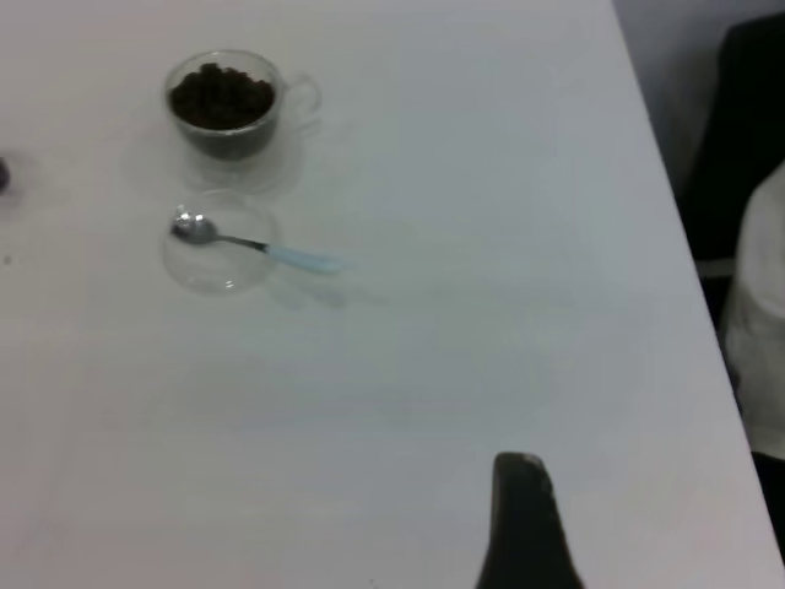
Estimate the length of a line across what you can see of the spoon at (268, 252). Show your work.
Physical size ~ 12.6 cm
Endpoints: (172, 220), (330, 274)
Apparent size = sqrt((330 - 172)**2 + (274 - 220)**2) = 167 px
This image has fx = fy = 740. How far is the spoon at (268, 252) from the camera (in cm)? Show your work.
Depth = focal length * physical size / apparent size = 740 * 12.6 / 167 = 55.8 cm
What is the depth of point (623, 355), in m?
0.52
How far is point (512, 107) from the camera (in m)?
0.64
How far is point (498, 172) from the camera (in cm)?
59.9
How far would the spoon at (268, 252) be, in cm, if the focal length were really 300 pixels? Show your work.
Depth = focal length * physical size / apparent size = 300 * 12.6 / 167 = 22.6 cm
